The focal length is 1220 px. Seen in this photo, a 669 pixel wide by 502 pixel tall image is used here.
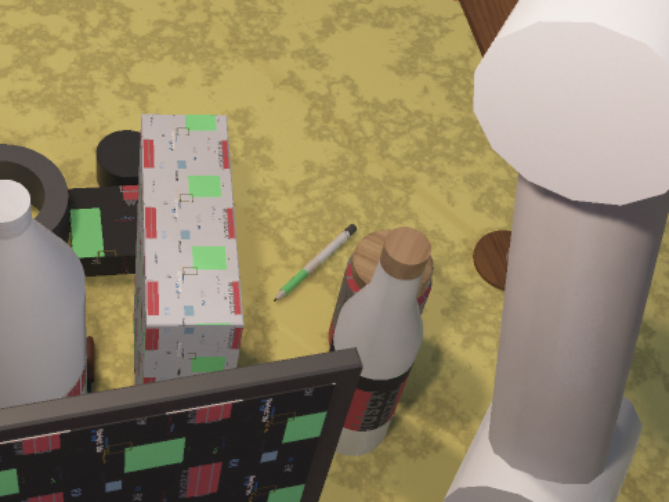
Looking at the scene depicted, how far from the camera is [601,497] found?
0.702 meters

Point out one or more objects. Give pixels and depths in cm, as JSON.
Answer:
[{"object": "box", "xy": [185, 251], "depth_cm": 73.1}, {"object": "bottle", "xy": [13, 307], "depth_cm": 67.9}, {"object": "pen", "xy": [317, 262], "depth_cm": 104.1}]

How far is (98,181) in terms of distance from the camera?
1.058 metres

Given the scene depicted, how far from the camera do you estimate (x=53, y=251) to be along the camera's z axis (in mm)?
692

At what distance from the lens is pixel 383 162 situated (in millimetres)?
1130

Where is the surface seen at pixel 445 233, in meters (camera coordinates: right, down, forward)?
(0.098, -0.016, 1.091)

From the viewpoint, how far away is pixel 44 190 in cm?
99.1

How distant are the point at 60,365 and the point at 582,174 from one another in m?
0.370

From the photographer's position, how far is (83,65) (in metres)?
1.147

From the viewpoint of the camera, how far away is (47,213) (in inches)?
38.47

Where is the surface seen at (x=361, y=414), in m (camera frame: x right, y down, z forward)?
(0.019, 0.119, 0.892)

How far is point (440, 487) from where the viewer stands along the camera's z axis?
94.0cm
